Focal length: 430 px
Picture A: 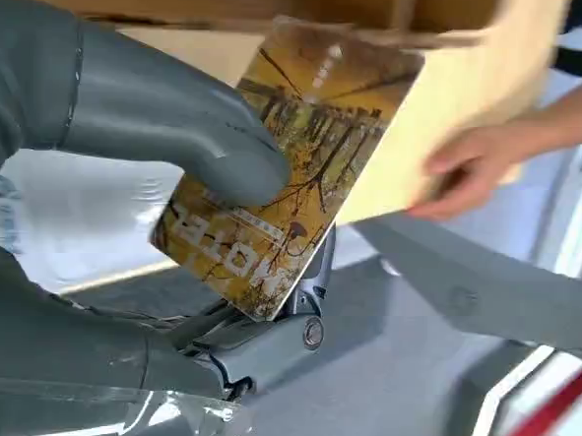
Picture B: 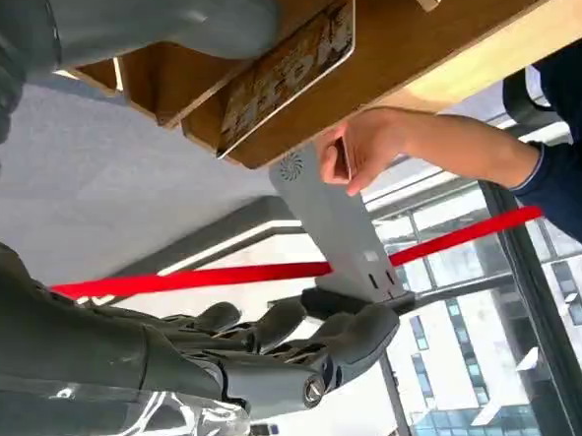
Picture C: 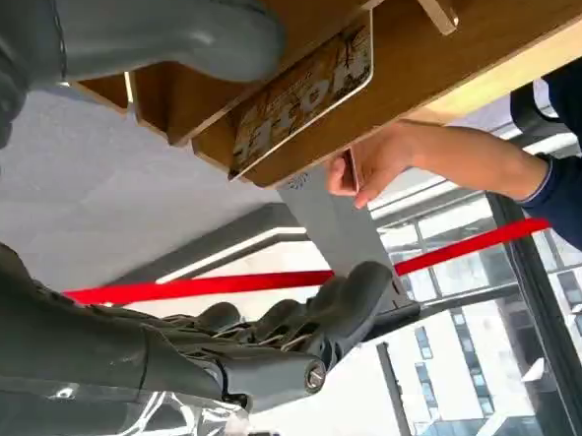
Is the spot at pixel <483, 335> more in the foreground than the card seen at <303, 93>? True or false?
False.
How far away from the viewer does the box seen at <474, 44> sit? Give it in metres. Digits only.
0.13
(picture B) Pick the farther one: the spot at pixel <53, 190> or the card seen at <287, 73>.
spot at pixel <53, 190>
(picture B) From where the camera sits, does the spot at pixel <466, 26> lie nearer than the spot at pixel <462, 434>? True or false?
True.
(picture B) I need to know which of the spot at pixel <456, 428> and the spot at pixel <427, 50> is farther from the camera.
spot at pixel <456, 428>
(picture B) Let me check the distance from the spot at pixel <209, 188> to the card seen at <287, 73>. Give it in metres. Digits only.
2.77
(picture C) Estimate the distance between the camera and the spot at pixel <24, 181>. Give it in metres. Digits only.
1.98
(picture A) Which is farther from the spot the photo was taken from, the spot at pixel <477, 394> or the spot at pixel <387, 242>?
spot at pixel <477, 394>
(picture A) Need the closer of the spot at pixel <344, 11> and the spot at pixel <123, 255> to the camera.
spot at pixel <344, 11>
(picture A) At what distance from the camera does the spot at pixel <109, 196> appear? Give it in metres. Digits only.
0.20
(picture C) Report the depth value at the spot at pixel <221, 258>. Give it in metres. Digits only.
3.51
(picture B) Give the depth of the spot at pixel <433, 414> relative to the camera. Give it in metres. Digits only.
3.60
